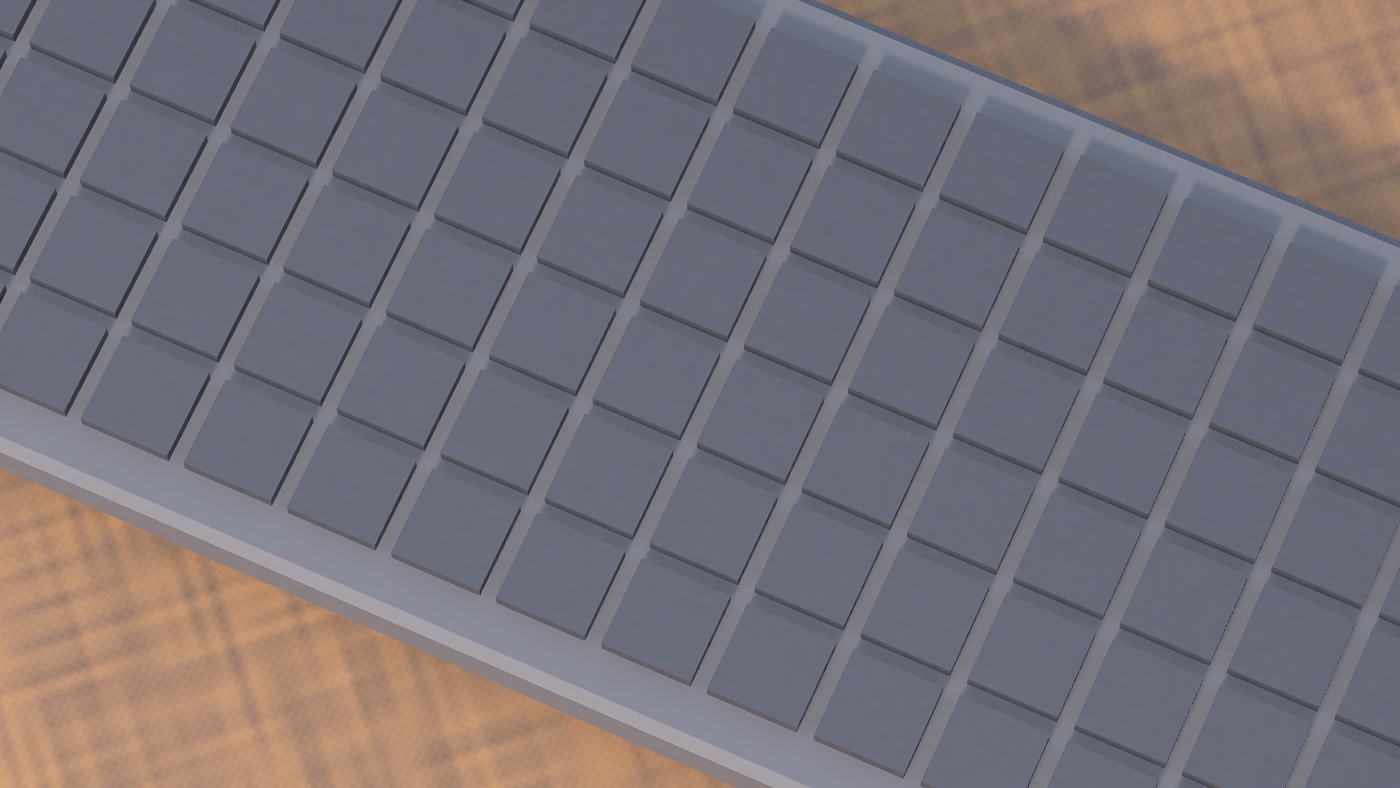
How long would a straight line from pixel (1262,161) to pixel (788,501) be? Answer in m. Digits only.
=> 0.106
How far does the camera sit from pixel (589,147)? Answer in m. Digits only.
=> 0.948
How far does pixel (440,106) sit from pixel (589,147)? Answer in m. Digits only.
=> 0.026
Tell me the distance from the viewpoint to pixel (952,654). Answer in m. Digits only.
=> 0.916
